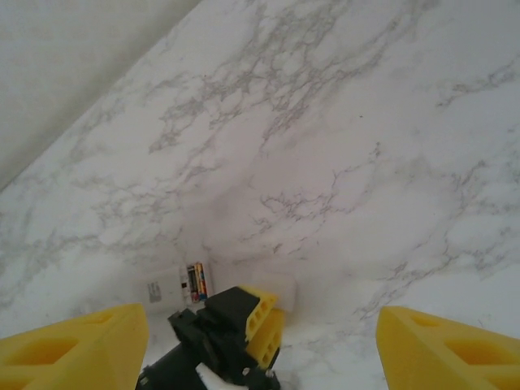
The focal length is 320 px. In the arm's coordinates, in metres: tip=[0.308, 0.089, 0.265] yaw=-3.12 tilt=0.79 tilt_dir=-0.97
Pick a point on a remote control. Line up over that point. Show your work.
Remote control: at (158, 290)
Where the gripper would land: (388, 281)
Error right in the image: about -0.283 m
Error up in the image: about -0.018 m
Image right, in the arm's axes = (cos(yaw), sin(yaw)) = (cos(-3.12), sin(-3.12)) = (-1.000, -0.022)
Image up, in the arm's axes = (-sin(yaw), cos(yaw)) = (0.022, -1.000)
Move = error right * image right + error up * image up = -0.283 * (-1.000, -0.022) + (-0.018) * (0.022, -1.000) = (0.283, 0.024) m
New position = tip + move = (0.308, 0.089) + (0.283, 0.024) = (0.591, 0.113) m
Distance to move = sqrt(0.283^2 + 0.024^2) = 0.284 m
Already lined up (within 0.02 m)? 0.284 >= 0.02, so no
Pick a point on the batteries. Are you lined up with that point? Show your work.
Batteries: at (195, 282)
Where the gripper would land: (388, 281)
Error right in the image: about -0.225 m
Error up in the image: about -0.006 m
Image right, in the arm's axes = (cos(yaw), sin(yaw)) = (cos(-3.12), sin(-3.12)) = (-1.000, -0.022)
Image up, in the arm's axes = (-sin(yaw), cos(yaw)) = (0.022, -1.000)
Move = error right * image right + error up * image up = -0.225 * (-1.000, -0.022) + (-0.006) * (0.022, -1.000) = (0.225, 0.011) m
New position = tip + move = (0.308, 0.089) + (0.225, 0.011) = (0.533, 0.100) m
Distance to move = sqrt(0.225^2 + 0.011^2) = 0.225 m
Lined up (within 0.02 m)? 0.225 >= 0.02, so no
